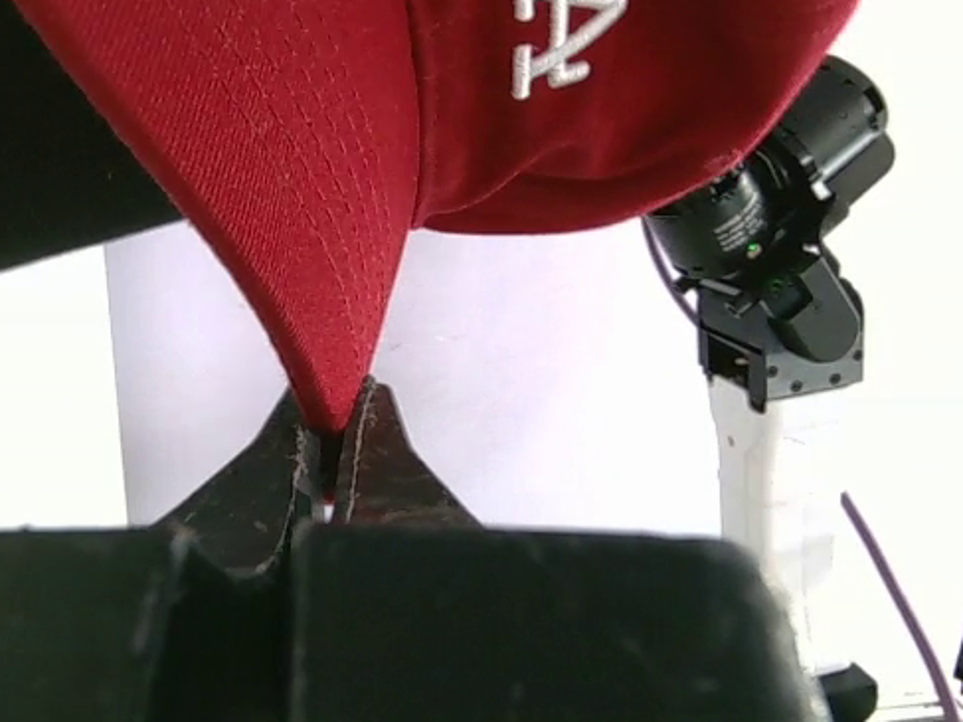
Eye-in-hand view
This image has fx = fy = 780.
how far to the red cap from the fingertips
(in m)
approx 0.074 meters
